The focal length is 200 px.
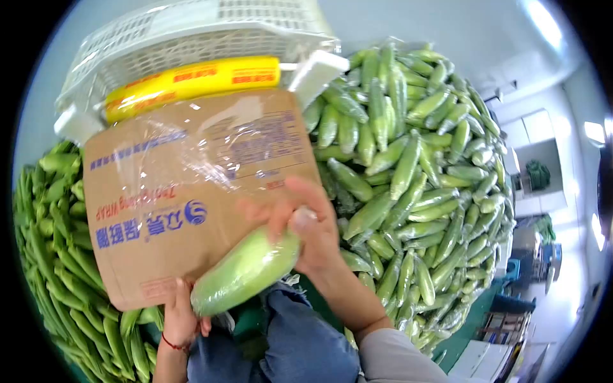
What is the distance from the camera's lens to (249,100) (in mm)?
340

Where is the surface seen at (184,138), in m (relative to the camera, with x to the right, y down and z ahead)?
(-0.220, -0.091, 0.278)

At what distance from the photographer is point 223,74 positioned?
317mm

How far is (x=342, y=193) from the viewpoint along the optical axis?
61.8 centimetres

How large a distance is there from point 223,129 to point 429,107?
673mm

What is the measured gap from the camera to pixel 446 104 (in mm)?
600

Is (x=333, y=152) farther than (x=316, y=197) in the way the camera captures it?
Yes

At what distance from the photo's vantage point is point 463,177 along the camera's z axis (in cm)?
59.5

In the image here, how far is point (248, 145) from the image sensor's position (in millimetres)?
328

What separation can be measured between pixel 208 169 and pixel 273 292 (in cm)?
25.1

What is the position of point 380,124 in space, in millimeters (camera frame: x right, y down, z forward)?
(206, -207, 559)

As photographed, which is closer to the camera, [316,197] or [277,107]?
[316,197]

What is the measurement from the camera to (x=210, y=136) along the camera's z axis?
0.990ft

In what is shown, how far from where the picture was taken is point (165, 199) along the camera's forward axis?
10.03 inches

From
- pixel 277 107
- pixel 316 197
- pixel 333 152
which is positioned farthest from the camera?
pixel 333 152

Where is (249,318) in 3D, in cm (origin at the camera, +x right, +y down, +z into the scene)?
(-20.1, 39.9, 50.3)

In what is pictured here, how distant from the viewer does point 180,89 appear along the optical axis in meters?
0.28

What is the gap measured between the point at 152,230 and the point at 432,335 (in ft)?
4.04

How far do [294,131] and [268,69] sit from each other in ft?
0.52

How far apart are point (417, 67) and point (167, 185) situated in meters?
0.91

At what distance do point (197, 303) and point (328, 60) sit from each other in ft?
1.36

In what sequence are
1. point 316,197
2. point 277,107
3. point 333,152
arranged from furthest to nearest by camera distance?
point 333,152
point 277,107
point 316,197

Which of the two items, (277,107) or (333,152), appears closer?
(277,107)
